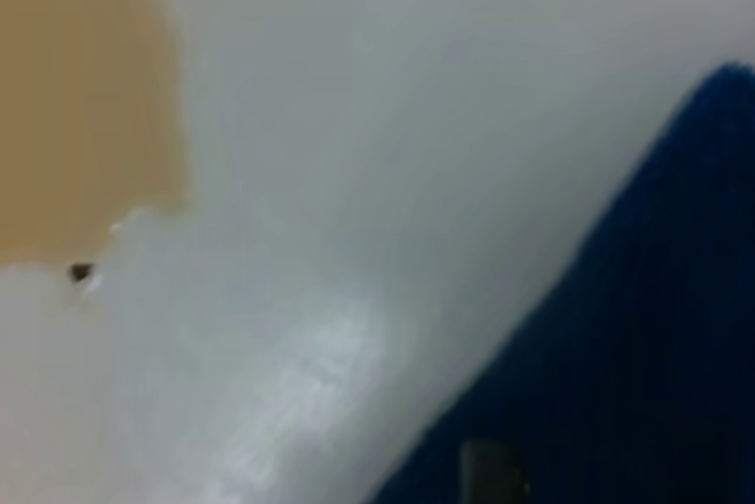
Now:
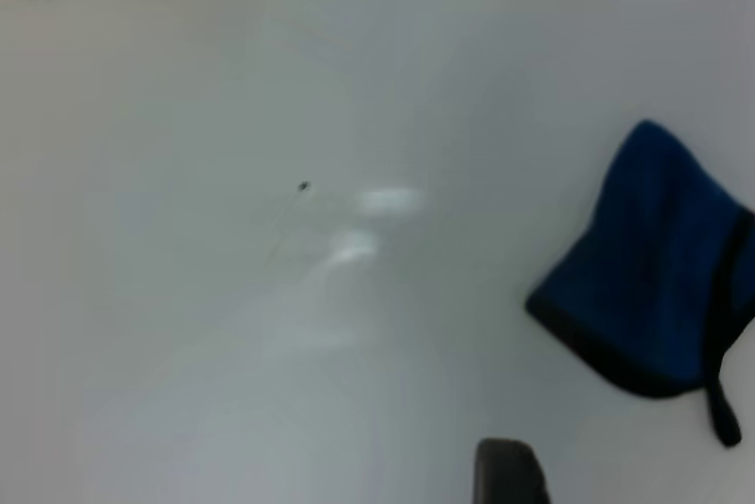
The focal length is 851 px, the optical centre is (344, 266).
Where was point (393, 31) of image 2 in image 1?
out of view
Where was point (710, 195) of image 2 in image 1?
out of view
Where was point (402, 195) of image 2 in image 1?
[369, 309]
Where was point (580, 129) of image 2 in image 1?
out of view
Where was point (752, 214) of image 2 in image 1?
out of view
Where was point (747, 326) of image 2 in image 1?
out of view
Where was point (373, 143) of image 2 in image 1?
[316, 159]
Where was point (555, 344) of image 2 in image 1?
out of view
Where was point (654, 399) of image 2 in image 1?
out of view
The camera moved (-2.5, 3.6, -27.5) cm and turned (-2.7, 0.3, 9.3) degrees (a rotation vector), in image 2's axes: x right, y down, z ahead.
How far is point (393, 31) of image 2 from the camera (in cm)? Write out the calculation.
Same point in image 1: out of view, so can't triangulate
Depth by eye ≈ 42.8 cm
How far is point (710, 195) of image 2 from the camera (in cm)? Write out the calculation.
Same point in image 1: out of view, so can't triangulate
Depth by eye ≈ 43.3 cm
